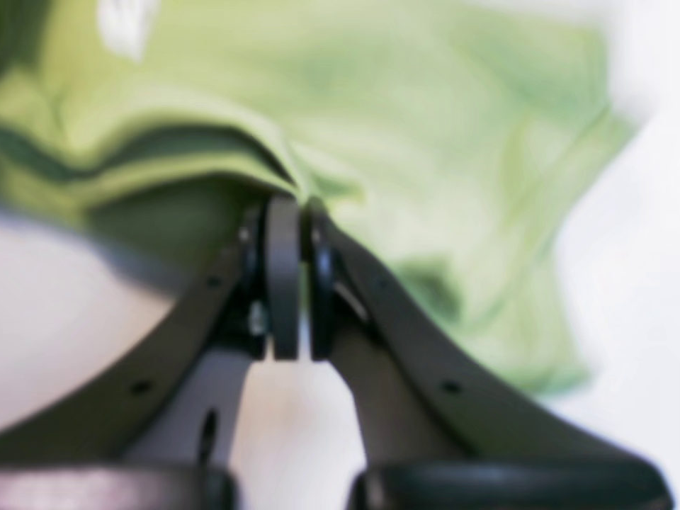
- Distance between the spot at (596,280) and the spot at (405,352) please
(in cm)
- 14.0 centimeters
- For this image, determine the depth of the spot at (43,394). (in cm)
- 14.3 centimeters
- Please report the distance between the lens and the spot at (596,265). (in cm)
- 17.2 centimeters
